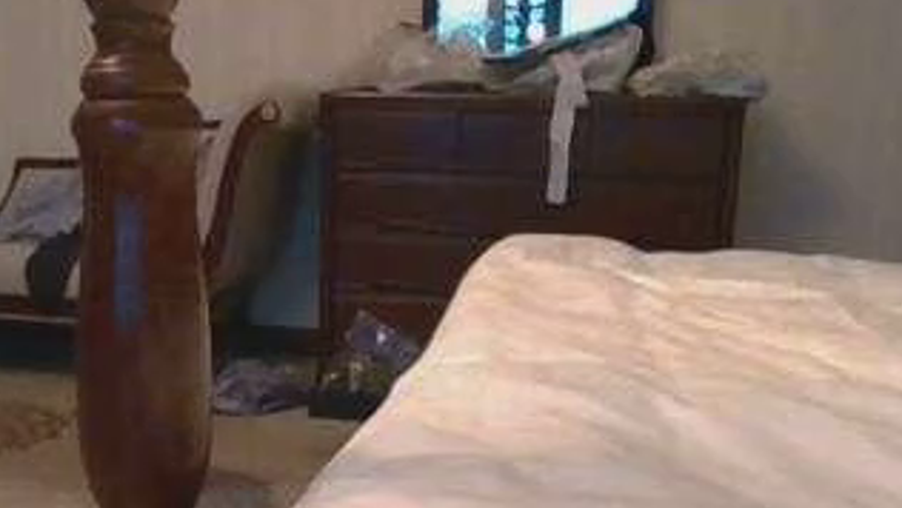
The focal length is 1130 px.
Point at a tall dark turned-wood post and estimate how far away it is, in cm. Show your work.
Position in the image: (144, 375)
Edges: (88, 186), (194, 183)
Size in the image = √((194 − 88)² + (186 − 183)²) = 106 px
True size ≈ 7.3 cm
Distance from the camera = focal length × true size ÷ size in the image = 1130 × 7.3 ÷ 106 = 77.8 cm
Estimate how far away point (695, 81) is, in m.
3.040
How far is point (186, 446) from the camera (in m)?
0.809
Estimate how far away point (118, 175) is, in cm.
75.6
